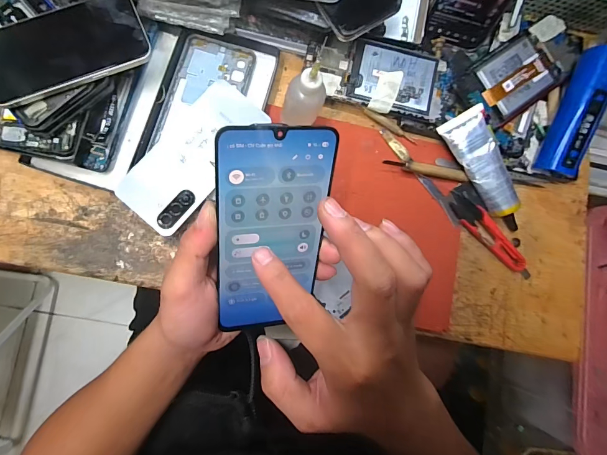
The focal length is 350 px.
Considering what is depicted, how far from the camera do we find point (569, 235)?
16.54 inches

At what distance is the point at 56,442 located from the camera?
28.2 centimetres

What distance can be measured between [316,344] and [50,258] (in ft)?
0.92

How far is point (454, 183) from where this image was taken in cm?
39.7

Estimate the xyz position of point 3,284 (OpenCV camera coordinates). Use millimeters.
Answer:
(-784, 150, 845)

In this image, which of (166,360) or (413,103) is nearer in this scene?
(166,360)

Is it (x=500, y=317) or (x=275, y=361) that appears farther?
(x=500, y=317)

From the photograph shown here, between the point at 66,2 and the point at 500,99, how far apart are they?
447mm

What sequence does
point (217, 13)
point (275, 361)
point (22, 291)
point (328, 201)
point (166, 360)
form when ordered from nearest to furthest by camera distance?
point (328, 201)
point (275, 361)
point (166, 360)
point (217, 13)
point (22, 291)

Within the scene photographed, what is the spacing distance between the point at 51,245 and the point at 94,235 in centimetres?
4.1

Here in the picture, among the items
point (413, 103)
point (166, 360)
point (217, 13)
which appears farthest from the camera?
point (413, 103)

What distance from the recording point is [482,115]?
373 millimetres

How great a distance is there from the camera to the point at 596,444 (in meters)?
0.42

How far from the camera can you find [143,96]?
1.179ft

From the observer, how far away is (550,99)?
431 millimetres

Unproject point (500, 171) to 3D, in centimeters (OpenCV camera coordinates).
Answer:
(19.9, -5.7, 38.2)

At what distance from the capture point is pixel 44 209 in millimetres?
322

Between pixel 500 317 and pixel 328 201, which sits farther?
pixel 500 317

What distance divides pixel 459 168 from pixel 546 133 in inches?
4.61

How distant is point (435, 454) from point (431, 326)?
0.450ft

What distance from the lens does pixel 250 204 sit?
0.22 metres

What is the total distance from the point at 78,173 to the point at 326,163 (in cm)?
26.1

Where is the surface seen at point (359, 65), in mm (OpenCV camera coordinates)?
(57, -171, 379)
